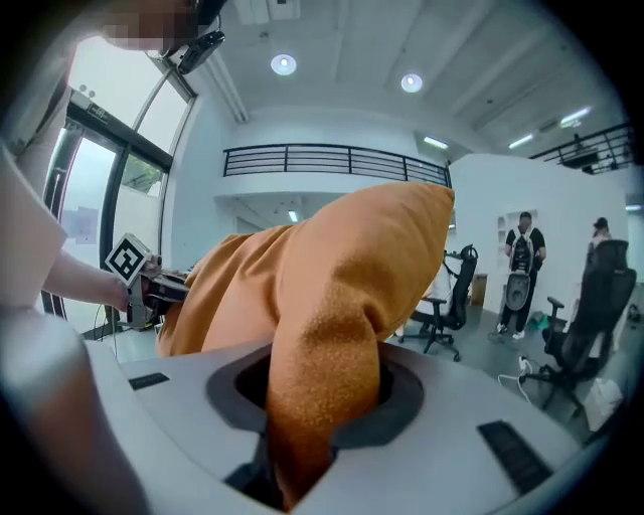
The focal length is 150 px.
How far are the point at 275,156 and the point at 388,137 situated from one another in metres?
3.248

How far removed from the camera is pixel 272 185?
3141 millimetres

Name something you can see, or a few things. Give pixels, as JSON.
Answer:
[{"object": "pillow", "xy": [332, 273]}]

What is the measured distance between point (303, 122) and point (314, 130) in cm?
43.6

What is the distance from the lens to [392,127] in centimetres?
343.6

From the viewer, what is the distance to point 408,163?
11.242 ft

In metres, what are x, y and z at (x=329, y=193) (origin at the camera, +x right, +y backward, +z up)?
(0.275, -3.242, 1.496)

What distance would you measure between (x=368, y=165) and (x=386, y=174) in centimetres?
52.7

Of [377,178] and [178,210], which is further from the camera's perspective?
[377,178]

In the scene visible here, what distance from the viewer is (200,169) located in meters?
2.428

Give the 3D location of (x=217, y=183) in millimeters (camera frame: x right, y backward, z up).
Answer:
(-2400, -3071, 1857)

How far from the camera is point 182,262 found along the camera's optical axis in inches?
86.92

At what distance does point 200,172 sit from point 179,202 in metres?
0.919

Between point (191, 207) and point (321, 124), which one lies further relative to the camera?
point (321, 124)

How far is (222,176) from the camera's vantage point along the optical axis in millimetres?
3229

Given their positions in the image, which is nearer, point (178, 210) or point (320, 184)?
point (178, 210)

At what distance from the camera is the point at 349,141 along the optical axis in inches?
132.45

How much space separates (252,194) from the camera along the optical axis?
3.184 meters
